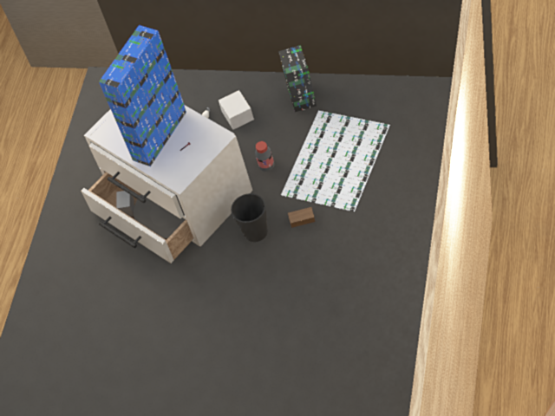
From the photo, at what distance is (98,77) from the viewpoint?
3.844 m

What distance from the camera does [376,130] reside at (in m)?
3.564

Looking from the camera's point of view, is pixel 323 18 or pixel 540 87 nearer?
pixel 323 18

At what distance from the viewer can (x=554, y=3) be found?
4.667 meters

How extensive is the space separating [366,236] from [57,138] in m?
1.699

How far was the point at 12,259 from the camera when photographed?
4.417 metres

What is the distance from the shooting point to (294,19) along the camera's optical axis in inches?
152.03

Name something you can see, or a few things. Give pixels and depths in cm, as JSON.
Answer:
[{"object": "block", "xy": [301, 217], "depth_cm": 341.5}]

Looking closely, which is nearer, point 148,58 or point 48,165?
point 148,58

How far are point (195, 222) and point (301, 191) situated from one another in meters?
0.313

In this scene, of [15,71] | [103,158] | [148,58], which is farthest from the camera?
[15,71]

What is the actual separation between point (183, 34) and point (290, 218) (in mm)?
880

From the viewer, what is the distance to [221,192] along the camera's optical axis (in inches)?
133.76

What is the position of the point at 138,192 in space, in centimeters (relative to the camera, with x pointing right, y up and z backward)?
(-38.1, 4.2, -355.5)

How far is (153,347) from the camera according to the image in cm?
329.0

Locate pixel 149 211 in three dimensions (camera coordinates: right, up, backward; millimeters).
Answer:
(-345, -8, -3508)

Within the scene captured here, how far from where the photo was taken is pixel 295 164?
354.4 centimetres
